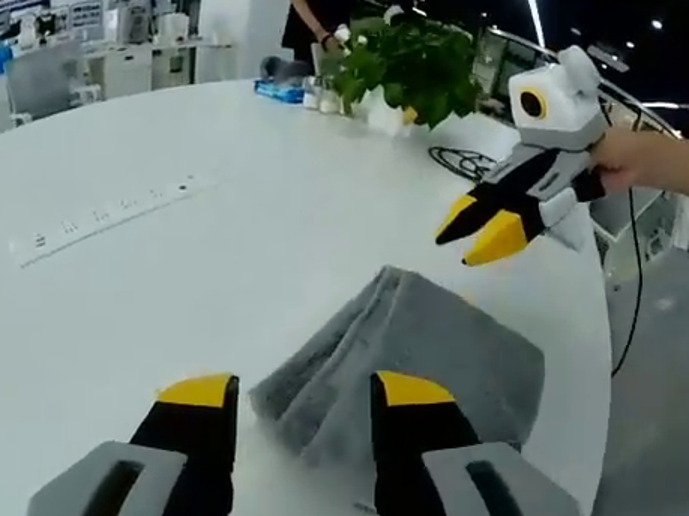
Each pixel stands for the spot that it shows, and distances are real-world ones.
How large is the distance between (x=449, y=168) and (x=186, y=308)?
1.904 ft

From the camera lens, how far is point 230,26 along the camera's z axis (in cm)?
243.4

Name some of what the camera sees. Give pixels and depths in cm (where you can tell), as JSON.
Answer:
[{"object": "black cable", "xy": [464, 162]}, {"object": "grey towel", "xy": [407, 350], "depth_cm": 21.9}, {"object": "potted plant", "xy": [413, 24], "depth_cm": 53.7}, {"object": "white table", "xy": [74, 332], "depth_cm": 18.3}, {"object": "white power strip", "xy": [111, 215], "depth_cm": 29.7}]

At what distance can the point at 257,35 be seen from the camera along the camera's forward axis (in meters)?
2.44

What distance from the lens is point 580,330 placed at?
0.33 m

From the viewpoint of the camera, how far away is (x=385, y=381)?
0.340ft

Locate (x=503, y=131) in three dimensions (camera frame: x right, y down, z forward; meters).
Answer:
(0.772, -0.581, 1.294)

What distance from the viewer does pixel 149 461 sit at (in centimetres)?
5.1

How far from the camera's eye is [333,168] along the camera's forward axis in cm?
50.0

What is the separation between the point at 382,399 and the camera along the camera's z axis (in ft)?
0.30

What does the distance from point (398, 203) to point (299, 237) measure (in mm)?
182

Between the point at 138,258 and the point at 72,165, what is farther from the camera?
the point at 72,165

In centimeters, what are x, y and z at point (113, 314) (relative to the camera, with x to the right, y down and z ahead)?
(-19.0, 5.1, 21.1)

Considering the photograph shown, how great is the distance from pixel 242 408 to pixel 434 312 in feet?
0.52

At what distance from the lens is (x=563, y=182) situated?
18.7 cm

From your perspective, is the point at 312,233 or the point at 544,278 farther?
the point at 544,278

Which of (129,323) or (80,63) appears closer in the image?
(129,323)

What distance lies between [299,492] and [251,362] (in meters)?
0.10
